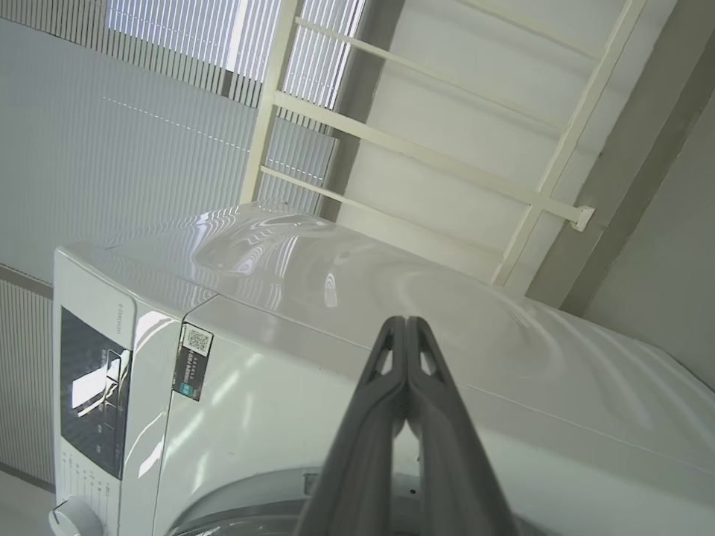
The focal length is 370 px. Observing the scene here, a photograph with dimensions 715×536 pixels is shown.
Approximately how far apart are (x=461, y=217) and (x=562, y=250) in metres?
0.30

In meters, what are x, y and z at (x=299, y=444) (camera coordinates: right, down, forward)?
(-0.043, 0.130, 0.278)

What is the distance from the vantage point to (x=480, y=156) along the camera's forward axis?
979 mm

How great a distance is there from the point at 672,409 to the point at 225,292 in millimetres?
504

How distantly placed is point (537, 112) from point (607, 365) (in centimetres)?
71.7

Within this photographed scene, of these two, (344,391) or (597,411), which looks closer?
(344,391)

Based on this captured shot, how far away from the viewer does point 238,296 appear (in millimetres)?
326

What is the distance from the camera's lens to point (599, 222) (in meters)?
0.97

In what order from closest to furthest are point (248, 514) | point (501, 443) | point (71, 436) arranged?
1. point (501, 443)
2. point (248, 514)
3. point (71, 436)

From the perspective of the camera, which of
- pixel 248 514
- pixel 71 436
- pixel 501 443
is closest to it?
pixel 501 443

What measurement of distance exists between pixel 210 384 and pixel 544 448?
0.25 metres

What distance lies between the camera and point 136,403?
0.31 meters

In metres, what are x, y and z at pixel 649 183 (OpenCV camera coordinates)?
(0.757, -0.221, 0.882)

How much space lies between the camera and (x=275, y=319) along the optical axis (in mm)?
310

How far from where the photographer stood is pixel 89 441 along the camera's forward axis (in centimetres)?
34.7

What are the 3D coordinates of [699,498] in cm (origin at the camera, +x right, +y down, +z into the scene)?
(26.6, 18.1, 25.4)

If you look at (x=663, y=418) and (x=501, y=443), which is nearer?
(x=501, y=443)

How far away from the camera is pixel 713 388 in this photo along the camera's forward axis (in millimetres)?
557

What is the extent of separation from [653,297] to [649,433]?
2.048 ft

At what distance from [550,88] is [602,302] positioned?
1.952 feet

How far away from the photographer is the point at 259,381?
27.2 centimetres

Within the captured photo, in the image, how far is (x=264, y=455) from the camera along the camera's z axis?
0.948ft

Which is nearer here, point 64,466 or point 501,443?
point 501,443
